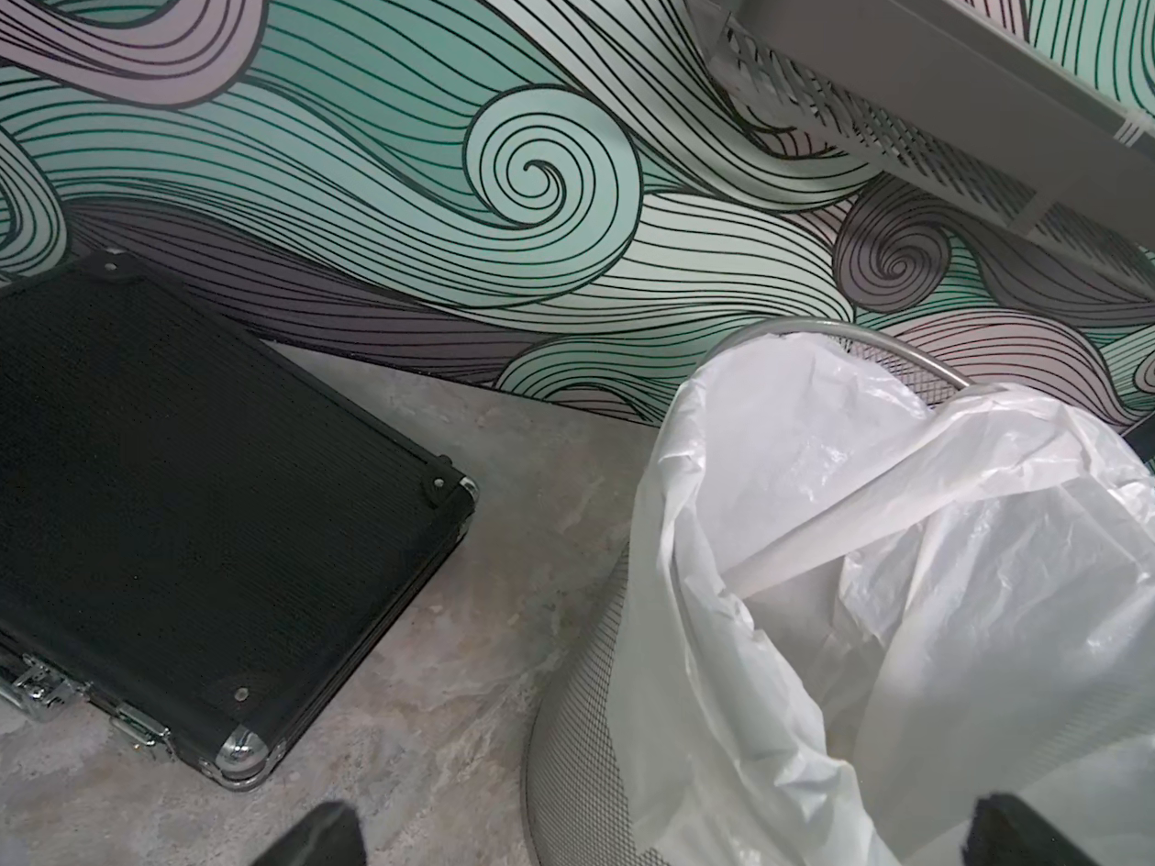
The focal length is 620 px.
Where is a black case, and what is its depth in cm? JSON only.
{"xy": [111, 481], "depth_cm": 33.4}
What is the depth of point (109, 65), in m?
0.384
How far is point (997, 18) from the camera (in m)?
0.421
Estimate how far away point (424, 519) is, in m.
0.398
